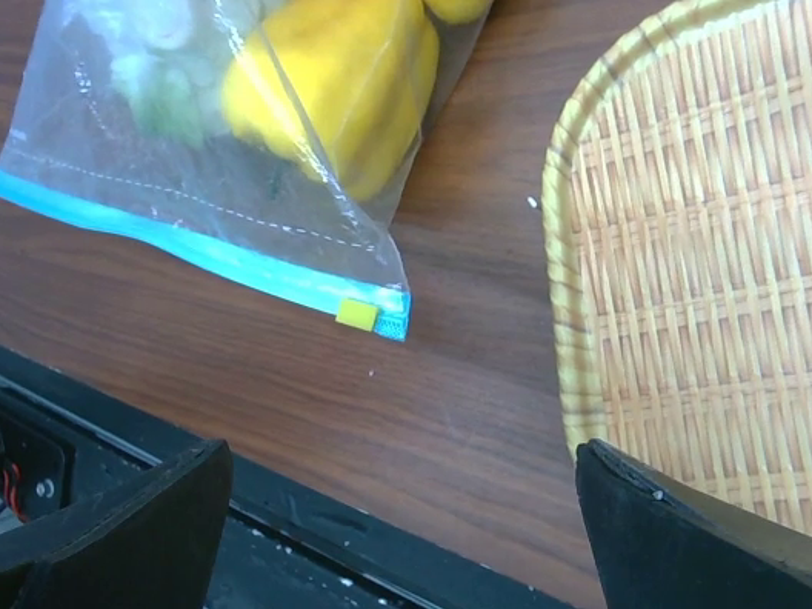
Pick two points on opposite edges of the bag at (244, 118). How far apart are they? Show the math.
True size: about 18.2 cm
Endpoints: (27, 63), (410, 161)
Size in pixels = sqrt((410 - 27)^2 + (161 - 63)^2) = 395 px
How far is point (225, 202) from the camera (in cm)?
21.9
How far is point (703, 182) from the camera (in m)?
0.211
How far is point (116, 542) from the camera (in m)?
0.090
